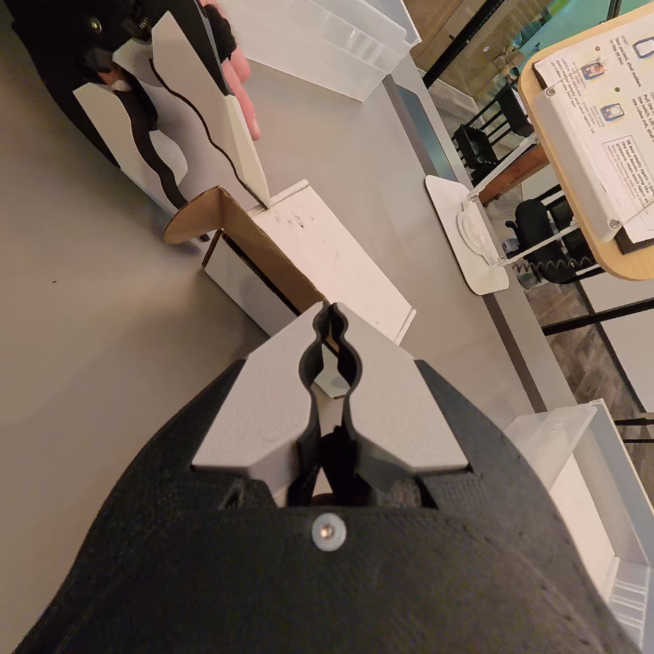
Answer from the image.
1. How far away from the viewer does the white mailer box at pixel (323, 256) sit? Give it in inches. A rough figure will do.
9 inches
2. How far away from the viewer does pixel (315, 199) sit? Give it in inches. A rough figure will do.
9 inches
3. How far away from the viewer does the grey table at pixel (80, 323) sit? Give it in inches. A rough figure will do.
7 inches
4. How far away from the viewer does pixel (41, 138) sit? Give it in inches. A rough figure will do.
8 inches
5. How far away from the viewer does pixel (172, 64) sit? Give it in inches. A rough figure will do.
6 inches
